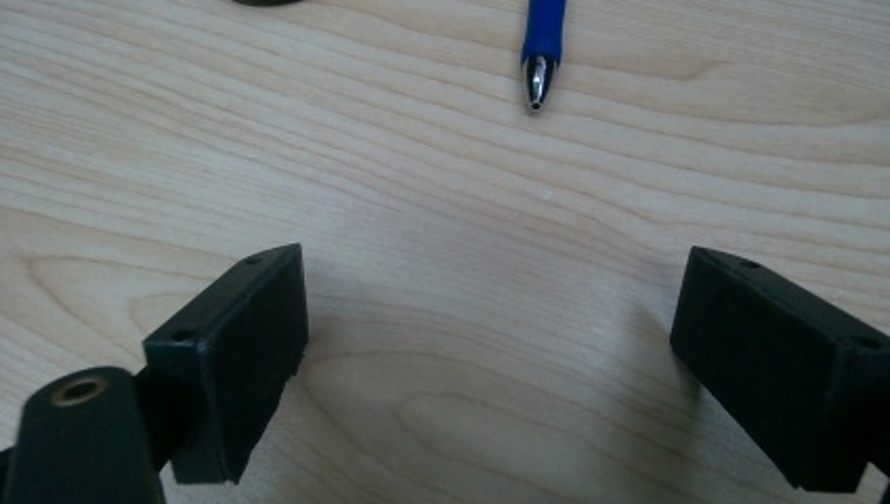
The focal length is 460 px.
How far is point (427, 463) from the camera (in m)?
0.097
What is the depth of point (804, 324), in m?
0.064
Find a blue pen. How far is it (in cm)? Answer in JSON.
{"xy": [542, 47], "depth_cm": 13.3}
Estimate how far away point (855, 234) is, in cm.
12.0
